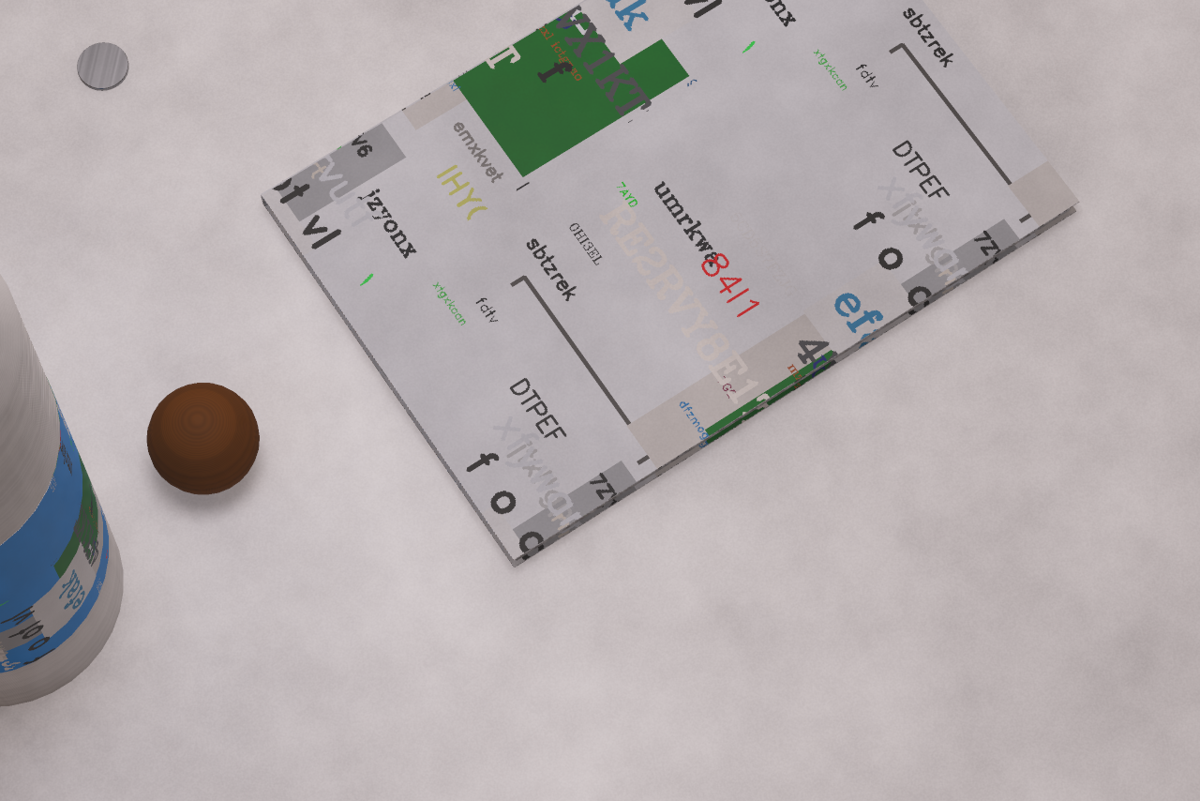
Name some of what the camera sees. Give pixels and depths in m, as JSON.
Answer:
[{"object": "coin", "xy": [102, 66], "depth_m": 1.309}]

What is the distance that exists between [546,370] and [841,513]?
4.65 inches

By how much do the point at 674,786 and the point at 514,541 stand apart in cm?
10.4

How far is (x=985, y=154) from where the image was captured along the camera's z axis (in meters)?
1.29

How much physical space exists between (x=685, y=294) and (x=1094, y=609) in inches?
7.31

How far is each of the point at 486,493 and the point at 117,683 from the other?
146 millimetres

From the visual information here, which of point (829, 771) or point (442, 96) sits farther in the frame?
point (442, 96)

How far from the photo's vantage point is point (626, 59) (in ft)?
4.27

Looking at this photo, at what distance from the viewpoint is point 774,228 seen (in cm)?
127.8

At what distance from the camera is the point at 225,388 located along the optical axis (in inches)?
48.64

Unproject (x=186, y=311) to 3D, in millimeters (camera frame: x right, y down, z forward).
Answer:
(-152, -32, 1277)

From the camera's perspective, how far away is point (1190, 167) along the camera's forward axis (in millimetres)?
1297

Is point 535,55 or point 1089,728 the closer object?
point 1089,728

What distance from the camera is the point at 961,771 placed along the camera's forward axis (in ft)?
3.99

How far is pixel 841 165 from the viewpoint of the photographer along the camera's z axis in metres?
1.29

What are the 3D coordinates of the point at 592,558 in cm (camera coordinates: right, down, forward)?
(-0.3, 5.6, 124.4)

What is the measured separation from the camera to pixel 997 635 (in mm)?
1234
